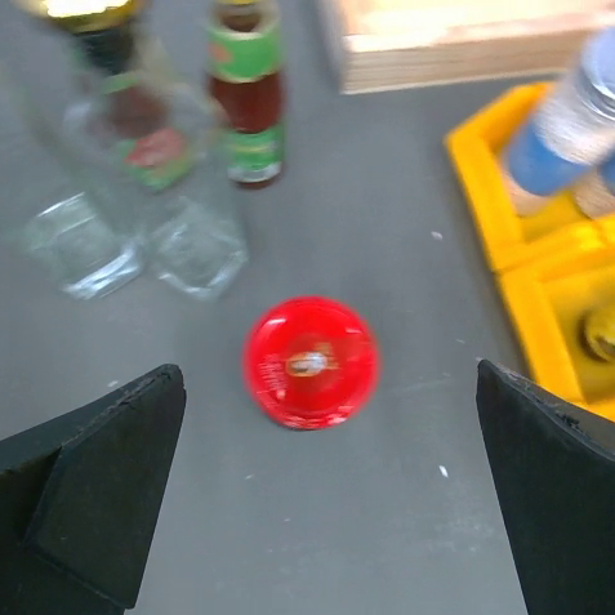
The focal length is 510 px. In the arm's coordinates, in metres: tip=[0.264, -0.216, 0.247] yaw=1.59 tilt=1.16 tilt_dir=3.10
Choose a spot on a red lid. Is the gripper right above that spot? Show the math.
Red lid: at (311, 357)
Going straight down, the gripper lands at: (304, 406)
Offset right in the image: about 0.003 m
Offset up in the image: about 0.024 m
Image right, in the arm's axes = (cos(yaw), sin(yaw)) = (cos(1.59), sin(1.59)) = (-0.019, 1.000)
Image up, in the arm's axes = (-sin(yaw), cos(yaw)) = (-1.000, -0.019)
Move = offset right * image right + offset up * image up = 0.003 * (-0.019, 1.000) + 0.024 * (-1.000, -0.019) = (-0.024, 0.003) m
New position = tip + move = (0.264, -0.216) + (-0.024, 0.003) = (0.240, -0.213) m
Distance to move = sqrt((-0.024)^2 + 0.003^2) = 0.024 m
Lined up (within 0.02 m)? 0.024 >= 0.02, so no
